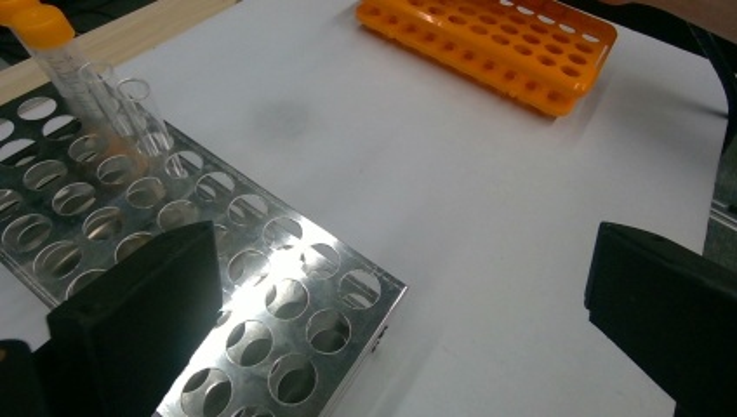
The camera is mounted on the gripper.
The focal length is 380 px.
From the camera's point of view, how much farther is the white table at <452, 174> than the orange-capped tube at <66, 66>? No need to be exact. Spell it out.
=> Twelve centimetres.
Tell me the distance between the camera and pixel <139, 68>. No need to be exact. Spell it out.
=> Thirty-four centimetres.
In this picture, how far from the camera is the metal rack at <287, 287>? No need to be exact. Spell it out.
=> Seventeen centimetres.
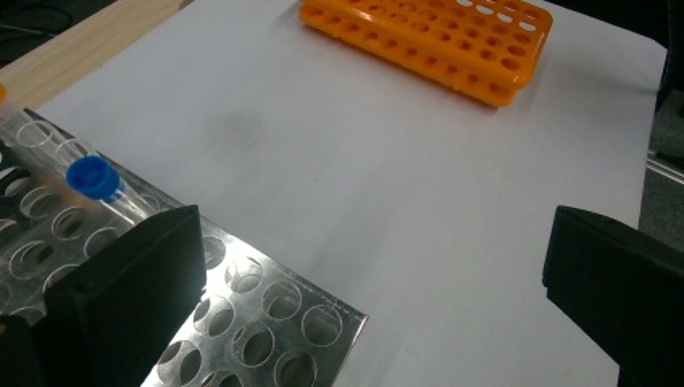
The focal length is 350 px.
From the camera's point of view, how much farther is the orange rack at <436, 41> than the blue-capped tube at <92, 176>? No need to be exact. Spell it out.
=> Eighteen centimetres.
Tell me the distance between the camera and the metal rack at <266, 315>. No need to be exact. Spell it out.
=> Seventeen centimetres.
In this picture, how far from the camera is pixel <502, 216>? No need to be exact. Spell it out.
=> Twenty-nine centimetres.
